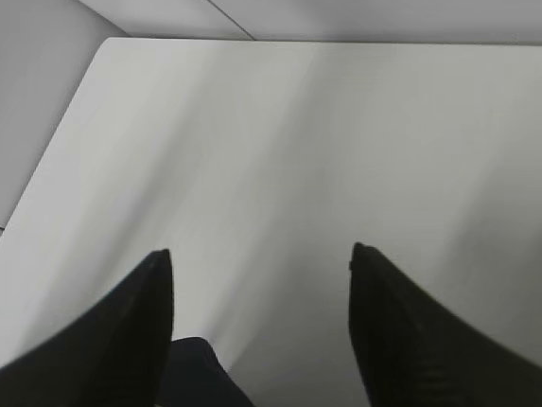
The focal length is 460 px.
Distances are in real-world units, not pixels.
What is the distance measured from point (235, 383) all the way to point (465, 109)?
0.646ft

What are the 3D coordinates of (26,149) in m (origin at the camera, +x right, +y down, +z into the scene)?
(-0.370, -0.082, 0.698)

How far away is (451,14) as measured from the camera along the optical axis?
0.755ft

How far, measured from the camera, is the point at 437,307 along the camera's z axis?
0.296 ft

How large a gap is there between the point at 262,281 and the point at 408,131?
0.125 m

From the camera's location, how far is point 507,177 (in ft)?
0.686

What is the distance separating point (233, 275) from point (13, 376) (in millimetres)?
248

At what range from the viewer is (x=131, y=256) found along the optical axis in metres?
0.423

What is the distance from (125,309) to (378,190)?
191 mm

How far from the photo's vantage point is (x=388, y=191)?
25.1 cm

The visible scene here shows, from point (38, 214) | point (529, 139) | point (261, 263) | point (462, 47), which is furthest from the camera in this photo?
point (38, 214)

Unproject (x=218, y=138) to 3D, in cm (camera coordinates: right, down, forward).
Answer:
(-4.4, -5.5, 38.9)

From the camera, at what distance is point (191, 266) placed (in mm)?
353

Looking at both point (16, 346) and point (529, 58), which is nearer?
point (529, 58)

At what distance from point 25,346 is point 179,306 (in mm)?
275

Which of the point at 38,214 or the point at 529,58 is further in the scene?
the point at 38,214

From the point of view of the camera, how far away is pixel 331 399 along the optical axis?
0.757 ft

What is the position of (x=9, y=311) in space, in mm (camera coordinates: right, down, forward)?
(-326, 135, 587)

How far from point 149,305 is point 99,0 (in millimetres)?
605

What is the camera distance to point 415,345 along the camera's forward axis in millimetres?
78

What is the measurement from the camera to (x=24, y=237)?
2.154 ft

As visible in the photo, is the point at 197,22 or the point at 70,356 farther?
the point at 197,22

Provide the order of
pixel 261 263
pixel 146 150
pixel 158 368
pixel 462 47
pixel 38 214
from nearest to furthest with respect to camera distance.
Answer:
pixel 158 368, pixel 462 47, pixel 261 263, pixel 146 150, pixel 38 214
